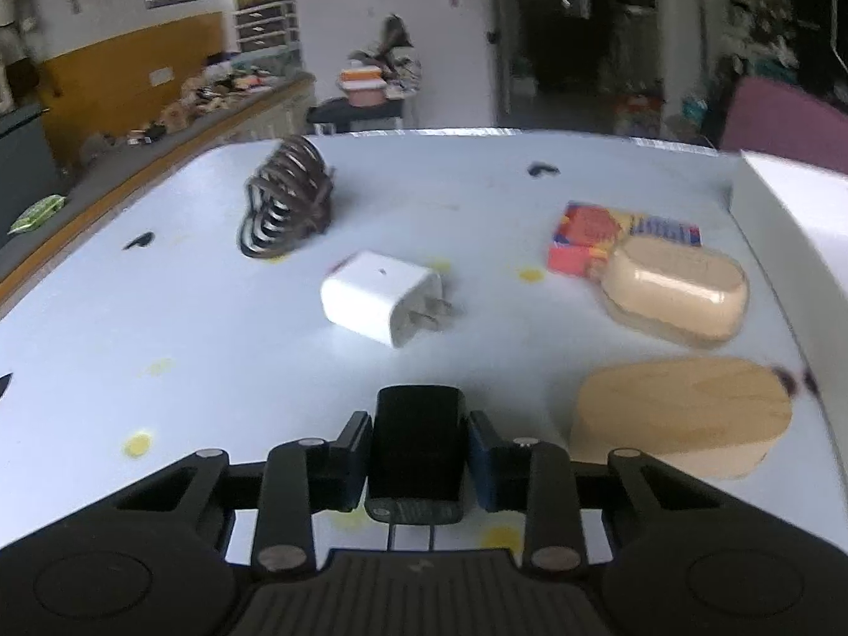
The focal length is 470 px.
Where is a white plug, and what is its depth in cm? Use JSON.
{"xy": [380, 296], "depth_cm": 20.0}
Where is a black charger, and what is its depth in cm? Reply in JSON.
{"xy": [418, 434], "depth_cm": 13.5}
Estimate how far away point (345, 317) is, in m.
0.211
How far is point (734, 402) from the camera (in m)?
0.139
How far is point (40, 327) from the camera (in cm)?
25.4
